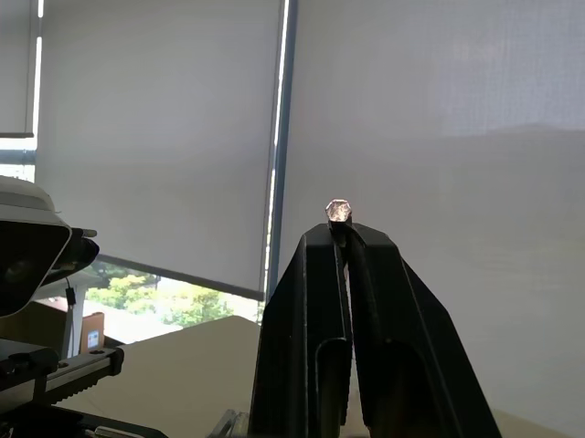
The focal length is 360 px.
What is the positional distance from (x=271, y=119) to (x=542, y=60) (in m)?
0.532

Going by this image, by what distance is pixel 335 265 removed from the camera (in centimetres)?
7.4

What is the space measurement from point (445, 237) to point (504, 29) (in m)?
0.364

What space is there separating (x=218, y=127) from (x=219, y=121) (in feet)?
0.048

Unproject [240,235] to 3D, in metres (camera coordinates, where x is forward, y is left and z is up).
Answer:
(0.917, 0.119, -0.043)

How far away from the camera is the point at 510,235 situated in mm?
599

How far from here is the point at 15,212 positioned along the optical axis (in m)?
0.132

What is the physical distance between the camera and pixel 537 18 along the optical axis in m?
0.569

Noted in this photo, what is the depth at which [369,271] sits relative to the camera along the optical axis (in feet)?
0.232

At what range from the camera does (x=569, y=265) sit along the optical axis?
1.828 feet

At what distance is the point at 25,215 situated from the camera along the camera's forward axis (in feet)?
0.441

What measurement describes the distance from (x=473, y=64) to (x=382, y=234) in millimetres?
670

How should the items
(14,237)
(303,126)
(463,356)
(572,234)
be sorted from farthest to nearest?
(303,126), (572,234), (14,237), (463,356)

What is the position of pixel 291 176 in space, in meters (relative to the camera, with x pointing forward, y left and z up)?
(0.843, -0.008, 0.099)

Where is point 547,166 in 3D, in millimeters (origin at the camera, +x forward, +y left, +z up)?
(569, -414, 84)

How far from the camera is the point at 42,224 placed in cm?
14.0

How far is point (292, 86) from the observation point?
82.8cm

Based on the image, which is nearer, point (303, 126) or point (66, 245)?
point (66, 245)

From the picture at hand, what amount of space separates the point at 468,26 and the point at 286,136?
0.412m

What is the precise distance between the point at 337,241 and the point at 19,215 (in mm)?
120

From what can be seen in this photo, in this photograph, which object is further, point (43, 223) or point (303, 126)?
point (303, 126)

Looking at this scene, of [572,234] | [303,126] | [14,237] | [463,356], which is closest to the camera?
[463,356]

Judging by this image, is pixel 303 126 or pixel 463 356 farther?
pixel 303 126
